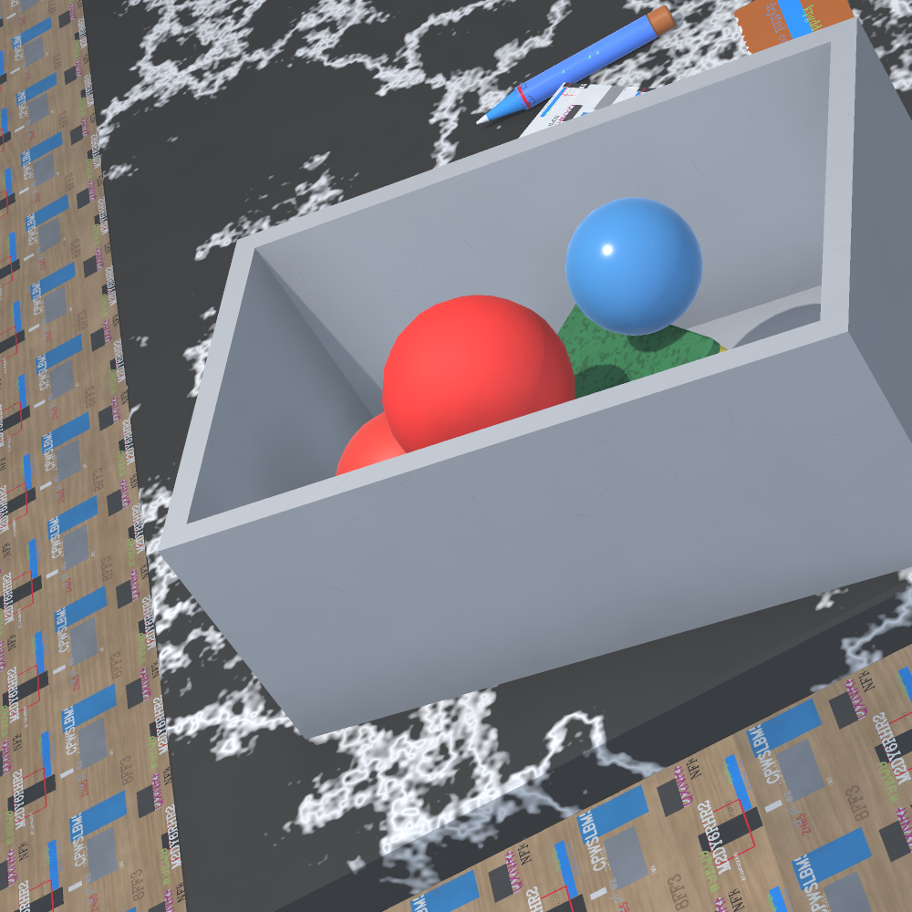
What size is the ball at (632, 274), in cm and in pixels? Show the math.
True size ≈ 5.6 cm
Edges: (622, 334), (645, 199)
Size in pixels = √((645 − 622)² + (334 − 199)²) = 137 px
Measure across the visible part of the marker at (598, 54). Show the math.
True size ≈ 11.3 cm
Edges: (477, 122), (671, 15)
Size in pixels = √((671 − 477)² + (122 − 15)²) = 222 px
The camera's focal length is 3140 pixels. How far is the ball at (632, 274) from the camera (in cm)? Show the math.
Distance from the camera = focal length × true size ÷ size in pixels = 3140 × 5.6 ÷ 137 = 128.4 cm
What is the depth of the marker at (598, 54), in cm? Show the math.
Distance from the camera = focal length × true size ÷ size in pixels = 3140 × 11.3 ÷ 222 = 159.8 cm
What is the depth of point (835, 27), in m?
1.294
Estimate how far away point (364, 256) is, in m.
1.394
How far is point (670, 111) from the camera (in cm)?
132.2
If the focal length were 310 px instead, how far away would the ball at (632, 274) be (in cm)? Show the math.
Distance from the camera = focal length × true size ÷ size in pixels = 310 × 5.6 ÷ 137 = 12.7 cm
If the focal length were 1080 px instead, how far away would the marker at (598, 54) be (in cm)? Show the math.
Distance from the camera = focal length × true size ÷ size in pixels = 1080 × 11.3 ÷ 222 = 55.0 cm
